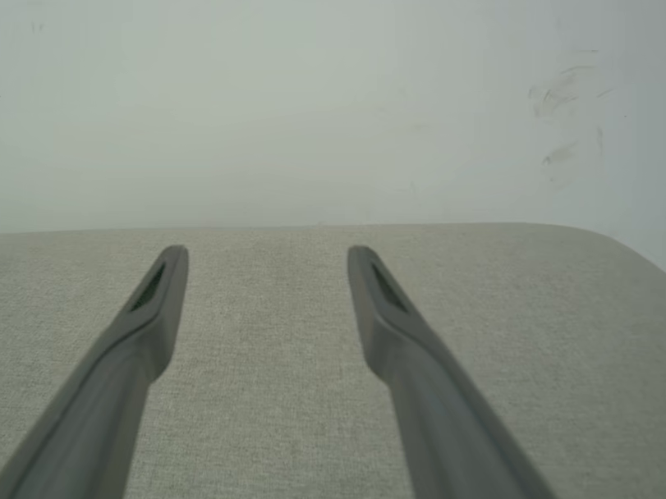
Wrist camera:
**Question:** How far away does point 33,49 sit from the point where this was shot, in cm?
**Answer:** 50.6

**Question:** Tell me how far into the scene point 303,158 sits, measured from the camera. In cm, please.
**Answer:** 61.7

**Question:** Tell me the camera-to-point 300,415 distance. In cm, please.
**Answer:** 25.1

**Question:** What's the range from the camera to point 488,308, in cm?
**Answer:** 35.2

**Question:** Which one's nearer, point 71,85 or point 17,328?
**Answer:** point 17,328

